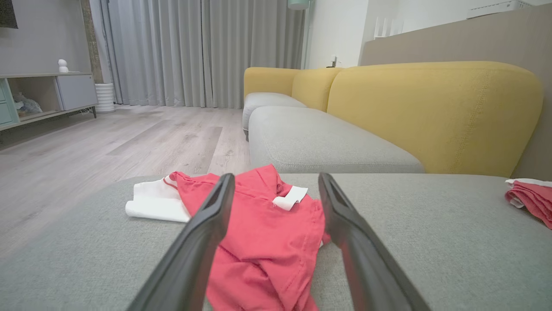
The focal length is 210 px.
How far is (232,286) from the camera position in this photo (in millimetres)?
188

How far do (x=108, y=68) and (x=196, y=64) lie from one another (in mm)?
1272

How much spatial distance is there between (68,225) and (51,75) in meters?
2.369

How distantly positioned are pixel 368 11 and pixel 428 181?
1.787 m

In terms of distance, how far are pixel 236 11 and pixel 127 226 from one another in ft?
12.117

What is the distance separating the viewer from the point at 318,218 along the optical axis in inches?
9.67

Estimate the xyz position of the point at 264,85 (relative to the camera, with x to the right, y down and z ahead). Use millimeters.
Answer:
(-160, -1070, 2837)

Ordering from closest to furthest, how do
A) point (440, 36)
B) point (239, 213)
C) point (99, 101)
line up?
point (239, 213) → point (440, 36) → point (99, 101)

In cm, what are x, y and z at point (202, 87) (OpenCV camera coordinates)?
(-119.6, -127.0, 341.0)

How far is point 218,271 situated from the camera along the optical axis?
7.84 inches

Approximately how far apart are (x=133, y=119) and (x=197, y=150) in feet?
4.522

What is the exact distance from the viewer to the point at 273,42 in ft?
10.943

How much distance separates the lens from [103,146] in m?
1.578

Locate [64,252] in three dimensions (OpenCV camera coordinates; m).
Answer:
(-0.256, 0.106, 0.241)

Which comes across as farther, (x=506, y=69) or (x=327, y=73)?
(x=327, y=73)

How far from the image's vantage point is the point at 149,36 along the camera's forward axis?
3.007 m

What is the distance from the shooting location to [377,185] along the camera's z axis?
42.1cm

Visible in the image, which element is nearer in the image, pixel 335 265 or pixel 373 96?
pixel 335 265

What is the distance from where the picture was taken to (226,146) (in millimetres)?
1772

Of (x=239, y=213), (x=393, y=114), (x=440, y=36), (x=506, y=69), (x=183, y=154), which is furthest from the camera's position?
(x=183, y=154)

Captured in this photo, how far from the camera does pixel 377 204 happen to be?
1.146ft

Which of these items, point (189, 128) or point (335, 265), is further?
point (189, 128)

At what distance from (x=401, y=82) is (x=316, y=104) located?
96.9 centimetres
